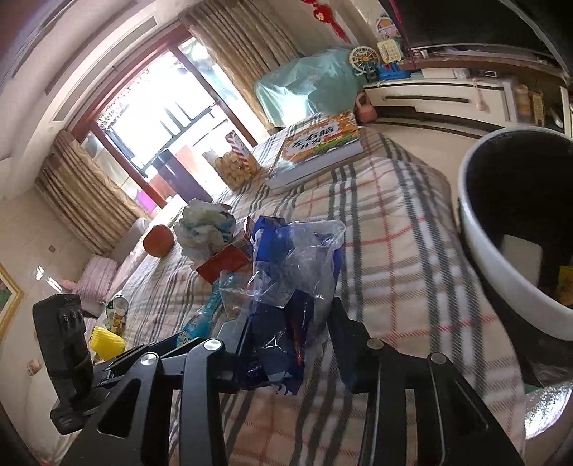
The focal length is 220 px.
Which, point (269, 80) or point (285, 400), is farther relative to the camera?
point (269, 80)

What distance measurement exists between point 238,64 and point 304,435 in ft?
8.920

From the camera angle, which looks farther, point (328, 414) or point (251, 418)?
point (251, 418)

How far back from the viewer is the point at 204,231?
233mm

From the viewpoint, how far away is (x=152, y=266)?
53.3 cm

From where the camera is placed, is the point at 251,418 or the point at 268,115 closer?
the point at 251,418

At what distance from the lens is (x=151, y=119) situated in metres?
2.725

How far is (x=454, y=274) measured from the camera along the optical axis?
104mm

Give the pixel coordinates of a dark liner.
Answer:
(501, 251)

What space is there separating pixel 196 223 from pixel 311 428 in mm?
219

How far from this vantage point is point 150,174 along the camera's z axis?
311.9 centimetres

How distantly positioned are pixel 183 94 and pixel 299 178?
3907 millimetres

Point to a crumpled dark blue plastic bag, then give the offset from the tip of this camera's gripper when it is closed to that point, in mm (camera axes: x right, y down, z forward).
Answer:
(287, 287), offset (-3, -18, -33)

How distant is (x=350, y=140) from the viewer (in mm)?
271

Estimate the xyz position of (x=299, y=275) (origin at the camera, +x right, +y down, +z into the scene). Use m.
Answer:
(0.004, 0.013, 0.097)

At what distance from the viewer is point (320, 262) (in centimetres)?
9.9

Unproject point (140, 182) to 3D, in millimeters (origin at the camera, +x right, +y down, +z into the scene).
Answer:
(-1803, -765, 2124)

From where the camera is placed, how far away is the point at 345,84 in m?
1.354

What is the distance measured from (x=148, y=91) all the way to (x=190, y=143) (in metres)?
1.270

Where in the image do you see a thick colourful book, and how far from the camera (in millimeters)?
(319, 151), 302 millimeters
